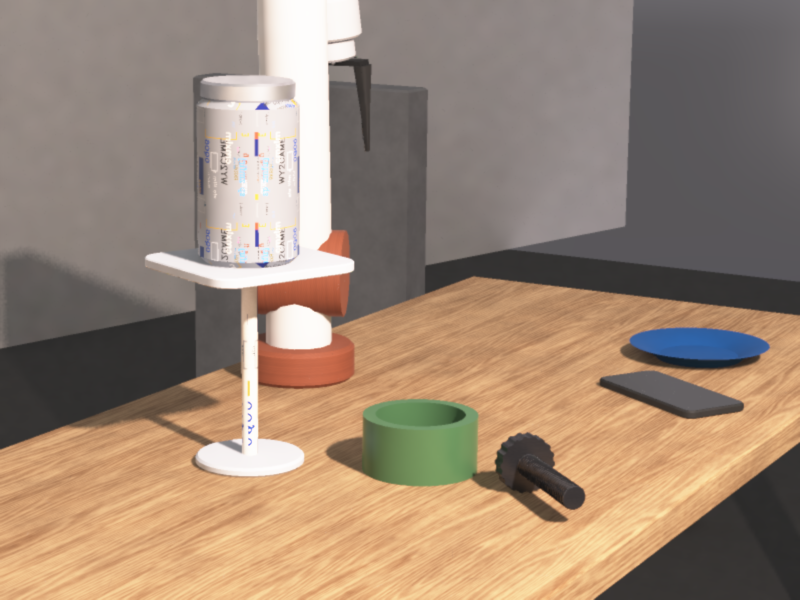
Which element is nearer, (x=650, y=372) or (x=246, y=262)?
(x=246, y=262)

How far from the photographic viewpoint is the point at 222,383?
6.311ft

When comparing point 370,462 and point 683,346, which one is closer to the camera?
point 370,462

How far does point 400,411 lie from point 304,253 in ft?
0.521

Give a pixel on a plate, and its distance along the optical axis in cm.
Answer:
(699, 346), 208.4 cm

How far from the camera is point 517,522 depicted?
1517 mm

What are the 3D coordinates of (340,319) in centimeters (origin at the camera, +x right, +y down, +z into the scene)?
(-9.9, 3.2, 326.3)

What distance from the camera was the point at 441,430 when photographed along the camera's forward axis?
5.240 ft

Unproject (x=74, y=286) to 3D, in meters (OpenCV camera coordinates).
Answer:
(-0.929, -0.039, 5.587)

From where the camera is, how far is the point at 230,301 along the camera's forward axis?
3.367 metres

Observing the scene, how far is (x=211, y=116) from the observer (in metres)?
1.565

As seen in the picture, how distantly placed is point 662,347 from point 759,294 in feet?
14.065

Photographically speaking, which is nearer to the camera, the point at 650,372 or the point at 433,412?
the point at 433,412

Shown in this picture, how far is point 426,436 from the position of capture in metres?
1.595

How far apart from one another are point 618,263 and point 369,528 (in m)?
5.319

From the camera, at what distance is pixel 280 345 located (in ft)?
6.305

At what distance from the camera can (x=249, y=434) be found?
1.653 metres

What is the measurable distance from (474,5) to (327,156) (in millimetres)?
4867

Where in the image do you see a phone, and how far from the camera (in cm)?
[671,394], 187.1 cm
